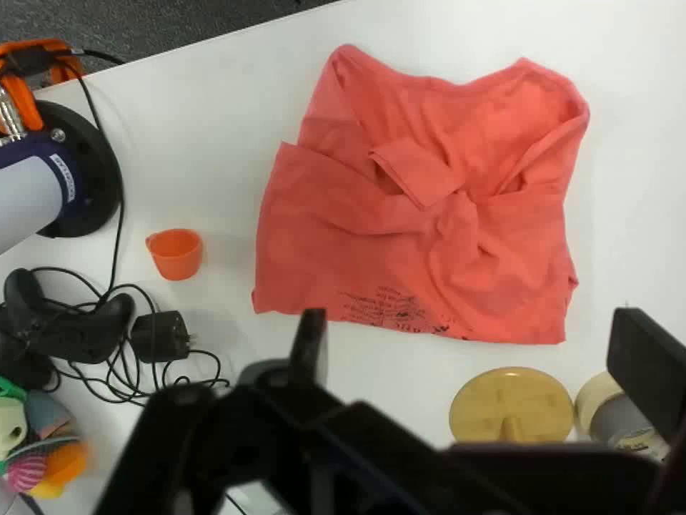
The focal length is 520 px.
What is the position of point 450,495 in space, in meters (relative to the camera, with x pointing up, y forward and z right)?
(-0.034, 0.074, 0.015)

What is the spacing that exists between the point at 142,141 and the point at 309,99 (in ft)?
0.648

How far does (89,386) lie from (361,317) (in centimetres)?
41.1

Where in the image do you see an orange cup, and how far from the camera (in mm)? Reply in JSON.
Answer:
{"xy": [177, 258], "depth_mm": 604}

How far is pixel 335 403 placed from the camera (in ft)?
0.334

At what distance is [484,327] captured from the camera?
0.637 meters

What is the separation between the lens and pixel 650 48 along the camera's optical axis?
500 mm

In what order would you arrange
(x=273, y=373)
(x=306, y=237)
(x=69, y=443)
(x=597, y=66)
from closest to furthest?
(x=273, y=373) < (x=597, y=66) < (x=306, y=237) < (x=69, y=443)

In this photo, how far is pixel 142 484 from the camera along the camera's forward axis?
87 millimetres

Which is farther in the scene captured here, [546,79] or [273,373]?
[546,79]

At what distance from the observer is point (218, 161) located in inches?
23.71

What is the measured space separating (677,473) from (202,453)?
0.079 meters

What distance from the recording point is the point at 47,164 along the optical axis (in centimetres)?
55.7

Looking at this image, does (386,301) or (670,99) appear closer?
(670,99)

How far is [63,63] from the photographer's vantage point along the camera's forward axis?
22.74 inches

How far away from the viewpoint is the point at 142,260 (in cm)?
67.0

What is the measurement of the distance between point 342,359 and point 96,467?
456mm

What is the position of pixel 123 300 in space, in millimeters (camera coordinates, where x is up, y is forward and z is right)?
(-54, 683, -279)
